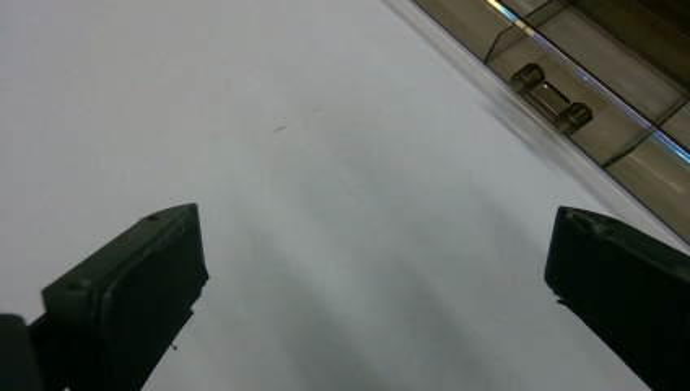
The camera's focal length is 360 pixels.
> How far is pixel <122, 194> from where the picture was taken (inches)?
5.6 inches
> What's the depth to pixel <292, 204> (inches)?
5.7 inches
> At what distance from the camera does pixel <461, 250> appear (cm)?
13.9 centimetres
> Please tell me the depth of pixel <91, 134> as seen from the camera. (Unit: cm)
15.2 centimetres
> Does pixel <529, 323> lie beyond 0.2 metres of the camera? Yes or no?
No
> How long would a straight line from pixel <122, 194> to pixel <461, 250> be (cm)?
13.7 centimetres
